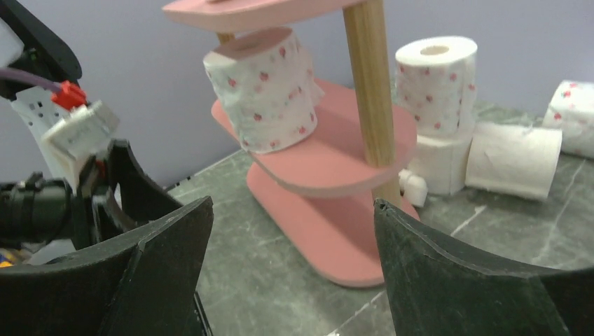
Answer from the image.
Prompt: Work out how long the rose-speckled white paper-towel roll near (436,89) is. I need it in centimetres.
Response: Looks like 14.6 cm.

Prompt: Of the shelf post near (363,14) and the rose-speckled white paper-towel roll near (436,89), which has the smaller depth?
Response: Closer: the shelf post

